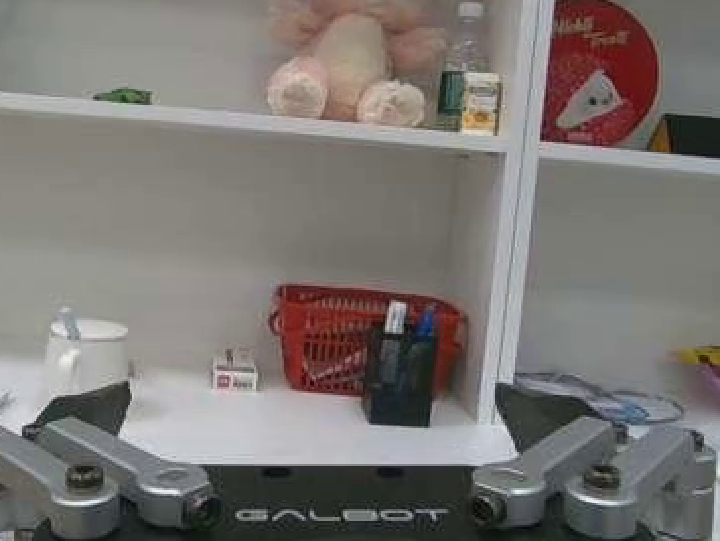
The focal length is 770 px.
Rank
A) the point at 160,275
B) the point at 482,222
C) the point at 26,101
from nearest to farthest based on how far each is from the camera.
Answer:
the point at 26,101 < the point at 482,222 < the point at 160,275

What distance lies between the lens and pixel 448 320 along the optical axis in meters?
1.011

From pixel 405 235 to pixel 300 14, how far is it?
14.23 inches

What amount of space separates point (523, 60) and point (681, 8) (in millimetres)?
406

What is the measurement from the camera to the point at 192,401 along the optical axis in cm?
91.2

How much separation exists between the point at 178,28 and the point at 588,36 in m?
0.578

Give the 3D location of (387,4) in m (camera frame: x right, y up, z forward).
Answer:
(0.035, 0.351, 1.009)

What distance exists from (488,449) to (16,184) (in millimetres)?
743

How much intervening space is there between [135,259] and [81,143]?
18.8cm

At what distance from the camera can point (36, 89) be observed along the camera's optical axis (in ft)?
3.490

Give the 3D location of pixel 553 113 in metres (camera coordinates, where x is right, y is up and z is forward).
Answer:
(0.265, 0.219, 1.092)

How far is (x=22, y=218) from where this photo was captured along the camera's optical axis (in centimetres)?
108.6

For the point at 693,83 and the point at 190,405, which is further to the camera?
the point at 693,83

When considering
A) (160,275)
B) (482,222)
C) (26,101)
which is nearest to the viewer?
(26,101)

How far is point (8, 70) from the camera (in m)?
1.057

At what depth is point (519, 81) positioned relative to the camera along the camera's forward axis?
36.20 inches

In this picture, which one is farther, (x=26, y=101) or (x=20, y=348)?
(x=20, y=348)

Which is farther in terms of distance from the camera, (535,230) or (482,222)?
(535,230)

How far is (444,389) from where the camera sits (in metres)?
1.096

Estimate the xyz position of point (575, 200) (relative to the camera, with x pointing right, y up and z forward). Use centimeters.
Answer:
(31.7, 10.6, 118.7)

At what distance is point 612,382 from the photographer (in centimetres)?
123.3

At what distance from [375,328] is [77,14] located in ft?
2.046

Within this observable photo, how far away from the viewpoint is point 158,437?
776 mm
